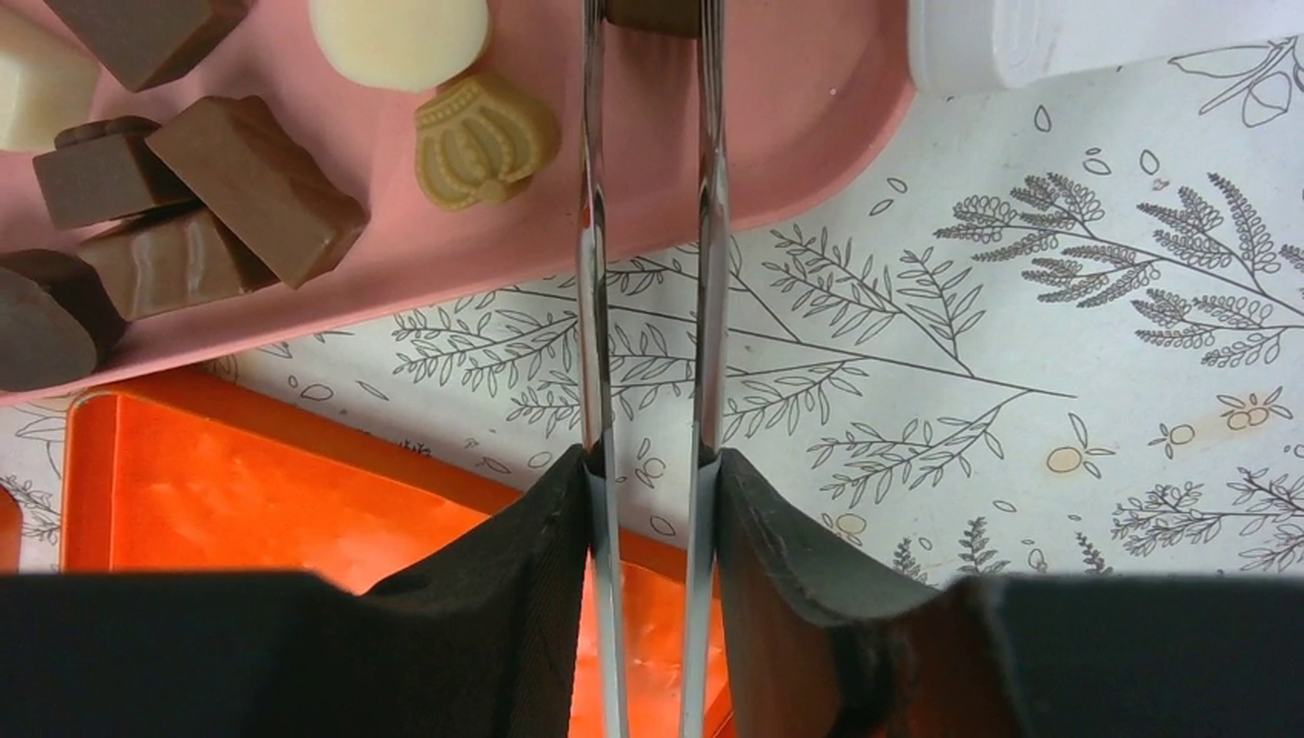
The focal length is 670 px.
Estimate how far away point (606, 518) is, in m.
0.129
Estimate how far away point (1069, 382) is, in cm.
15.9
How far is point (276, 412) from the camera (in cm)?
16.7
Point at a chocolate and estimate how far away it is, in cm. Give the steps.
Position in the image: (251, 172)
Edge pixels: (222, 220), (298, 146)
Apparent size = √((298 − 222)² + (220 − 146)²) = 106 px
Physical size ≈ 2.1 cm
Depth = focal length × physical size ÷ apparent size = 670 × 2.1 ÷ 106 = 13.3 cm
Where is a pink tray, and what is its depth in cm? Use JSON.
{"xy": [817, 73], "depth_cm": 12.8}
